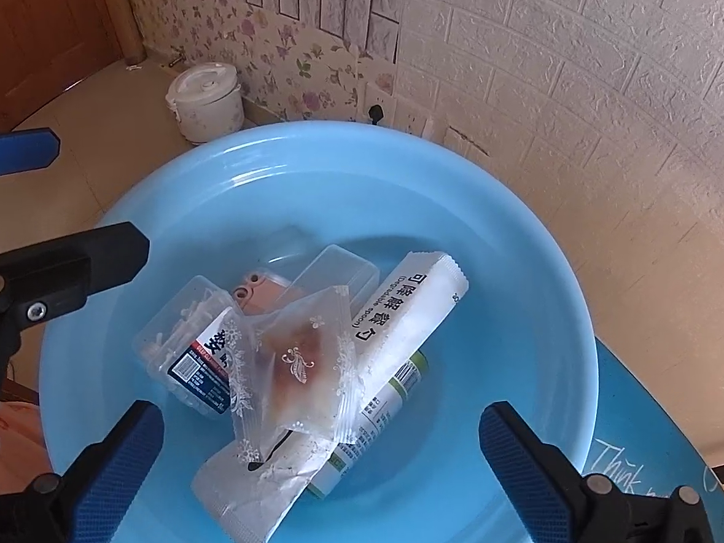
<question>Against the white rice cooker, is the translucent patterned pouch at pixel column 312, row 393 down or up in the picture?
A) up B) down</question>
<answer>B</answer>
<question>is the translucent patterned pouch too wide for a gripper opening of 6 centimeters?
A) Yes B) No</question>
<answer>B</answer>
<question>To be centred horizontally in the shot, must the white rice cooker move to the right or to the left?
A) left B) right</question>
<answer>B</answer>
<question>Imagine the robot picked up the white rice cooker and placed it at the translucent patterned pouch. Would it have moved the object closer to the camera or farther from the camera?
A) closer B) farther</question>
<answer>A</answer>
